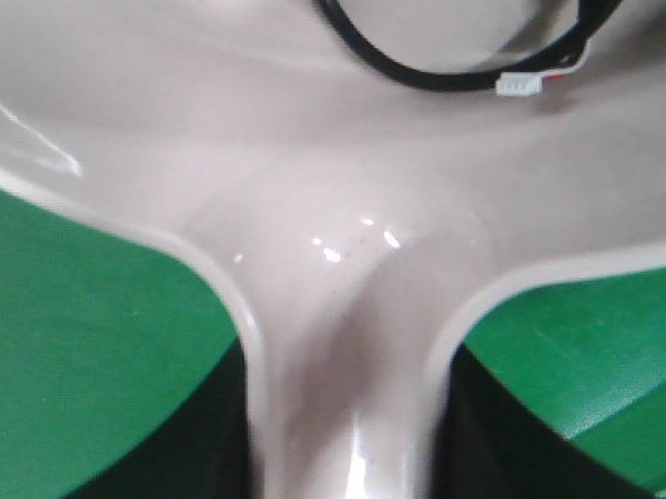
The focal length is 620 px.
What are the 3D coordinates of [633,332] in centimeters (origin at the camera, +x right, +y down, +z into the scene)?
(9.4, 2.6, 19.9)

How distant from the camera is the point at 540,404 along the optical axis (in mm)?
224

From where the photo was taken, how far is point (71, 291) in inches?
8.34

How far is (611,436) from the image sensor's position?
0.757 feet

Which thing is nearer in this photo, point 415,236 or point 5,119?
point 5,119

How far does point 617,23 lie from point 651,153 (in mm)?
31

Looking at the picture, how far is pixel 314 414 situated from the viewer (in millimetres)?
86

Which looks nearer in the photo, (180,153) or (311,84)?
(180,153)

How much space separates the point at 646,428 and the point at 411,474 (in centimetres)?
18.8

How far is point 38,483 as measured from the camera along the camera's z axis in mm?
331

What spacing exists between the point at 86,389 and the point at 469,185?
0.555ft

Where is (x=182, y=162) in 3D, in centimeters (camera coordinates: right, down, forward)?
(-2.8, -1.6, 11.4)

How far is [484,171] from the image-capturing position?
0.469 ft

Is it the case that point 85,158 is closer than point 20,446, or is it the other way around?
point 85,158

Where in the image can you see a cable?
(434,76)

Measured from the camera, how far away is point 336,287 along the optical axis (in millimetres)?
116

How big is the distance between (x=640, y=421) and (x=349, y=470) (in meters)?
0.139

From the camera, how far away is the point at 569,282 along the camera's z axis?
171 millimetres
